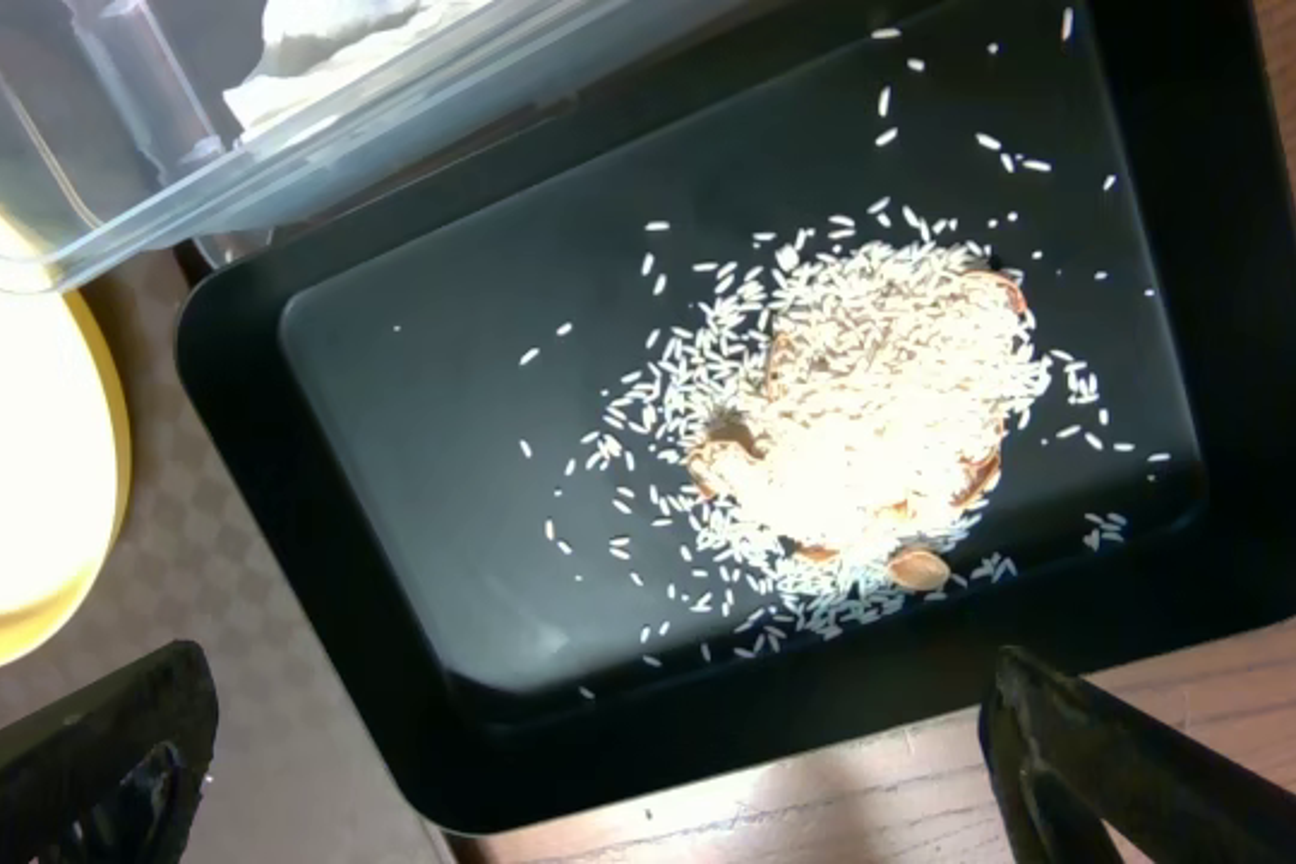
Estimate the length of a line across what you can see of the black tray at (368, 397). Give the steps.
Physical size ≈ 19.8 cm
Edges: (678, 56), (862, 732)
Apparent size = √((862 − 678)² + (732 − 56)²) = 701 px
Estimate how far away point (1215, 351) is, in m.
0.211
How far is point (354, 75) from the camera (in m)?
0.204
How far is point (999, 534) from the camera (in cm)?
24.0
